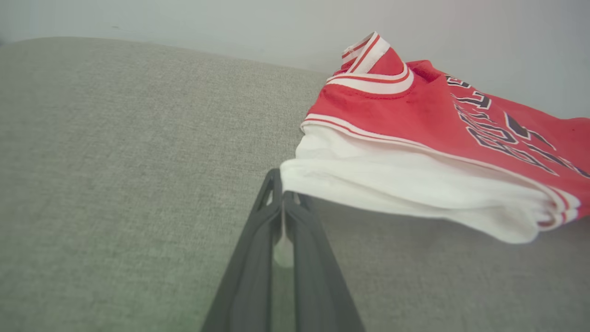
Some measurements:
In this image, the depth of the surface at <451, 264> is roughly 5 inches.
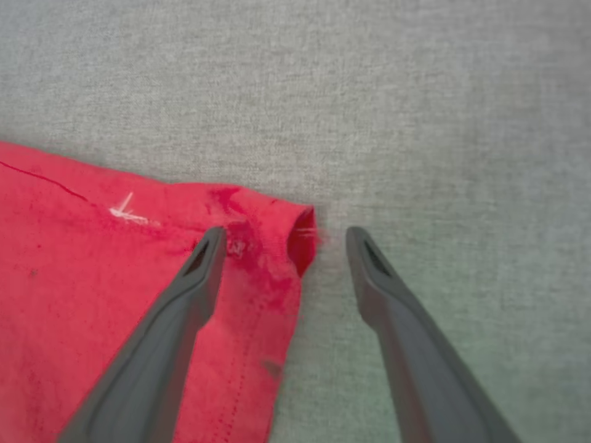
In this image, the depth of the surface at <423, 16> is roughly 4 inches.
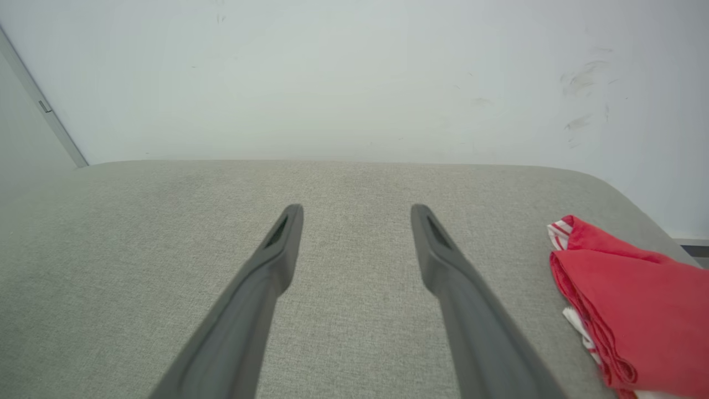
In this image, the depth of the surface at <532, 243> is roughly 12 inches.
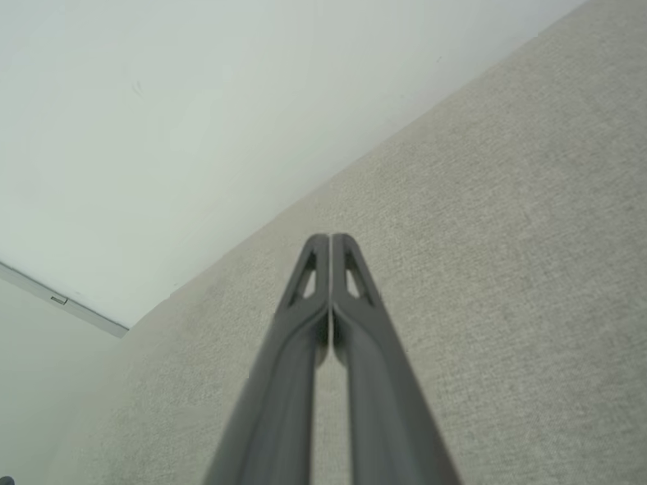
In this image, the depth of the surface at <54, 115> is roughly 27 inches.
